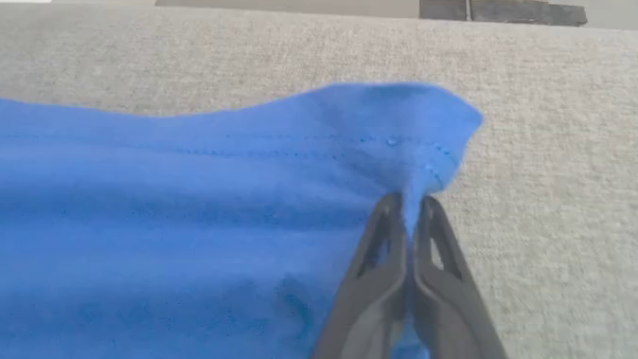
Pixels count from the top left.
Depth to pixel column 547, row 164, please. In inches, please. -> 5.0
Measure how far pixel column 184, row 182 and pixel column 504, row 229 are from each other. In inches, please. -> 3.7
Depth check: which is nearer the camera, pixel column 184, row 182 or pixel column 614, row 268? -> pixel column 614, row 268
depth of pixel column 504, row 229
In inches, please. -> 4.7
